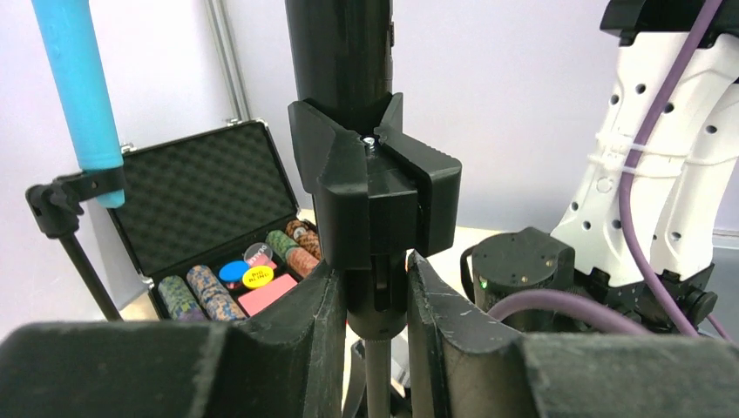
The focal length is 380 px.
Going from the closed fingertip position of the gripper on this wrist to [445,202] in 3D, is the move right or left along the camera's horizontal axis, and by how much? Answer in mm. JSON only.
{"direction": "right", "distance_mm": 18}

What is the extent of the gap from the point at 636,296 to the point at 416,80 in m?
0.53

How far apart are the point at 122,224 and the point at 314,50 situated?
24.26 inches

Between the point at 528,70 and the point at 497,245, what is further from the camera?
the point at 528,70

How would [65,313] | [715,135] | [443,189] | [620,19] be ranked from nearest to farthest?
[443,189], [620,19], [715,135], [65,313]

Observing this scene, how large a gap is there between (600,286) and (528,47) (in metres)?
0.47

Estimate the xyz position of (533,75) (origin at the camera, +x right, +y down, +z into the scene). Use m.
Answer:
(0.266, -0.225, 0.630)

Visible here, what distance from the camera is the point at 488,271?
0.25 m

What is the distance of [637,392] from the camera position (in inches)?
1.17

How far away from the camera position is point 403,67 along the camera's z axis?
2.296 feet

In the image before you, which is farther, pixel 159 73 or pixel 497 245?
pixel 159 73

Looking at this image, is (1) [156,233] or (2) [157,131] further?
(2) [157,131]

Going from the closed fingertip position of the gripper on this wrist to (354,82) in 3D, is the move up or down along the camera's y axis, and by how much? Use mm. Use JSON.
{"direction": "up", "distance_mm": 63}

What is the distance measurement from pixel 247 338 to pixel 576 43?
0.70 m

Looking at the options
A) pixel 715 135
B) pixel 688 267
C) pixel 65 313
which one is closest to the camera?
pixel 715 135

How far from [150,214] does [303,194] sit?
0.36 metres

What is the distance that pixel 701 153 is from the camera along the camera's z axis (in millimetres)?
302

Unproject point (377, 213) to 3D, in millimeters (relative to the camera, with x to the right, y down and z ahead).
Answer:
(1, 1, 96)

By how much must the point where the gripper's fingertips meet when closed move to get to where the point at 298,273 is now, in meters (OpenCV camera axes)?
(-0.126, 0.086, 0.465)

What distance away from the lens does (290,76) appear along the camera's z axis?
788 millimetres

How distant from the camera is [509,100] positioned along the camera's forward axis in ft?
2.17

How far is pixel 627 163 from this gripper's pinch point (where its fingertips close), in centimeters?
22.3

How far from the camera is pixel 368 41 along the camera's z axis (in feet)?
0.40

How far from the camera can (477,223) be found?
796mm

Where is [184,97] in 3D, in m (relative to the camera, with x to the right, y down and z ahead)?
(-0.374, -0.218, 0.732)

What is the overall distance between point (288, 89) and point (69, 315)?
56.1 cm

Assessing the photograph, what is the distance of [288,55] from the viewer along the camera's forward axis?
2.517ft
